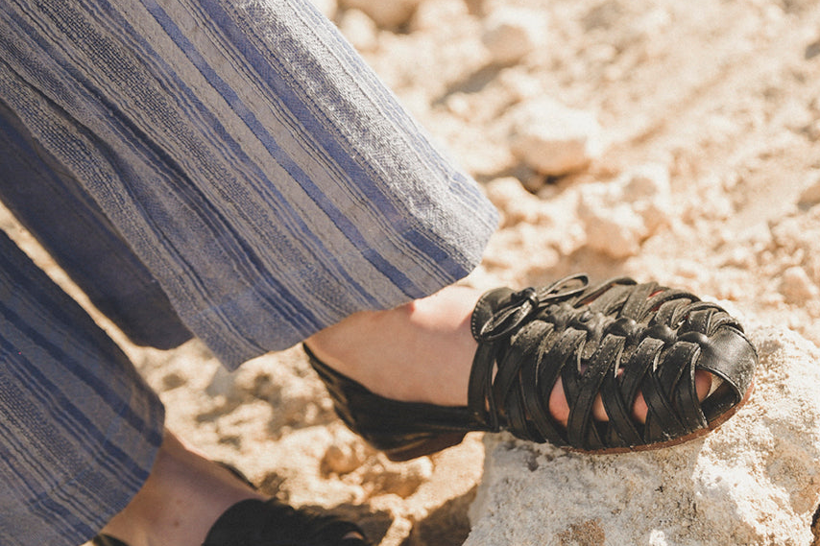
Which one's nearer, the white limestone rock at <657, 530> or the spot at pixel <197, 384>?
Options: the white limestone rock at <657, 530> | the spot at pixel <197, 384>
the white limestone rock at <657, 530>
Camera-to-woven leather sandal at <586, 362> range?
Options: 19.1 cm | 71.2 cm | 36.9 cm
71.2 cm
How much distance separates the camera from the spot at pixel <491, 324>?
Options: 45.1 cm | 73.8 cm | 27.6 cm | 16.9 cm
73.8 cm
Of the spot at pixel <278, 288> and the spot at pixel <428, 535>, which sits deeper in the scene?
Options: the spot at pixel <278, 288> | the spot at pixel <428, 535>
the spot at pixel <428, 535>
